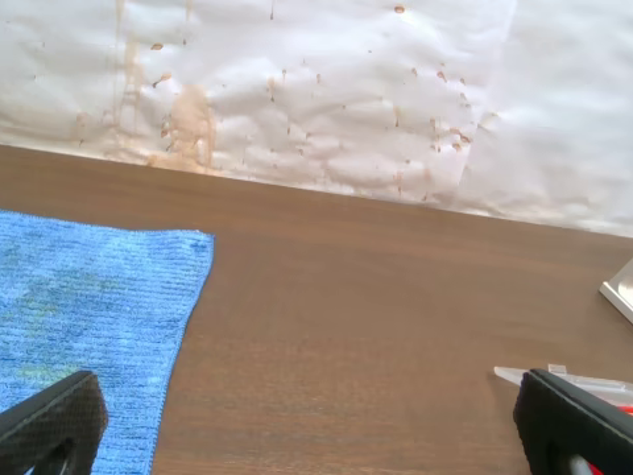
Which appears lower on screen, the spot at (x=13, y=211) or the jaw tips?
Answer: the jaw tips
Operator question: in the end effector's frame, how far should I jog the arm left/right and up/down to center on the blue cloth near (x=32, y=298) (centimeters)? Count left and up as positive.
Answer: [22.6, -11.9]
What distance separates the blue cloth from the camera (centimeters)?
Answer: 33.8
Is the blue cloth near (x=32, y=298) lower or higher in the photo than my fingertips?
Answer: higher
